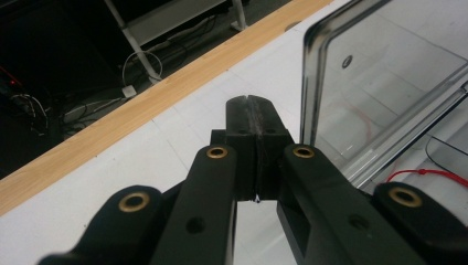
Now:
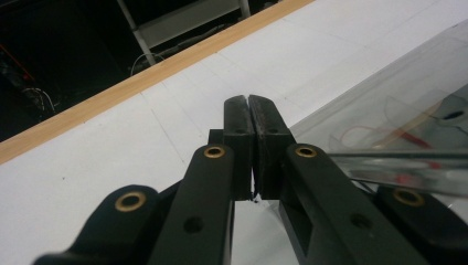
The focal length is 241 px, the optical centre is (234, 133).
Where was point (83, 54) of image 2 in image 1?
[71, 56]
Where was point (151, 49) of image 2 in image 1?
[142, 46]
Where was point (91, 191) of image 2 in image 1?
hidden
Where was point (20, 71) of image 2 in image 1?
[5, 76]
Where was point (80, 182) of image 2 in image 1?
hidden
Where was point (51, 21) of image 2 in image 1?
[34, 23]
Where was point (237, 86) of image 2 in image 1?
hidden
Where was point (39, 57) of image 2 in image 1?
[24, 62]
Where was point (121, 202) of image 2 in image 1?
on the gripper
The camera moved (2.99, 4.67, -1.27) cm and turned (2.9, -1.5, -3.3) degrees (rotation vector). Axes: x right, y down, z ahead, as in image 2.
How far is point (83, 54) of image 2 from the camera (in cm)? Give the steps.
In image 1: (71, 56)
Lens distortion: small
Without the rotation = (71, 56) rotated by (-2.9, 1.5, 3.3) degrees = (87, 62)
Parallax in y = 62 − 54 = 8 px, too small to triangulate
Depth ≈ 139.0 cm
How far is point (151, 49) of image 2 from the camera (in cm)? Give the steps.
In image 1: (142, 46)
Lens distortion: small
Without the rotation = (142, 46) rotated by (-2.9, 1.5, 3.3) degrees = (155, 55)
Parallax in y = 55 − 49 = 6 px, too small to triangulate
Depth ≈ 153.2 cm
